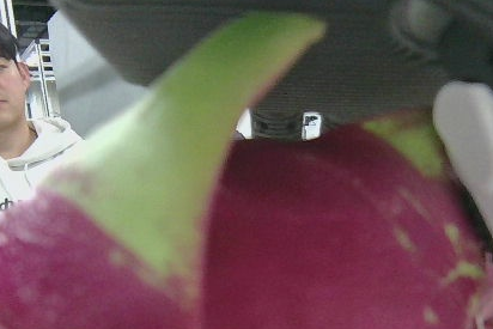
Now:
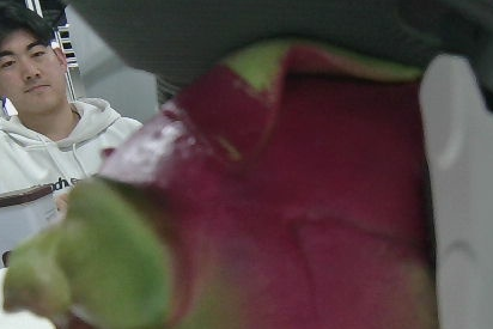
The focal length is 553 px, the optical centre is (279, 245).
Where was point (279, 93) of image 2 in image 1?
moved
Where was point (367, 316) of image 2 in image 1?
out of view
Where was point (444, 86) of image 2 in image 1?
moved
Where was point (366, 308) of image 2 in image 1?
out of view
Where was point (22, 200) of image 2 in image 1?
out of view
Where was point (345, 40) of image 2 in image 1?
moved
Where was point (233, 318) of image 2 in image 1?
out of view
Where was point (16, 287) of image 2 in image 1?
out of view
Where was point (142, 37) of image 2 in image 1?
on the gripper
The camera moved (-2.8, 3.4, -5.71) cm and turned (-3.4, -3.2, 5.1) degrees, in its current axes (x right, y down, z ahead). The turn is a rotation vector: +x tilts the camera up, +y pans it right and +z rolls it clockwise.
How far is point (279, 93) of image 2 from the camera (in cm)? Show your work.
In image 1: it moved, so can't triangulate
Estimated depth ≈ 8.4 cm
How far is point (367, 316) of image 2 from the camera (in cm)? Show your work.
In image 1: out of view, so can't triangulate
Estimated depth ≈ 8.8 cm
